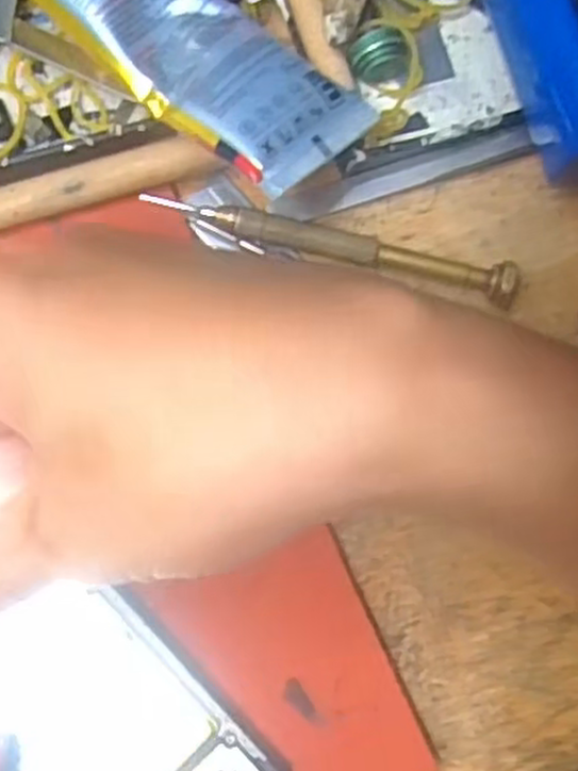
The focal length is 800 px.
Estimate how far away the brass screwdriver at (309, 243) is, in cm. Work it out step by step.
Edges: (141, 200), (521, 281)
Physical span across the line of sight ≈ 11.7 cm
Apparent span = √((521 − 141)² + (281 − 200)²) = 389 px
Depth = focal length × physical span / apparent span = 800 × 11.7 / 389 = 24.1 cm
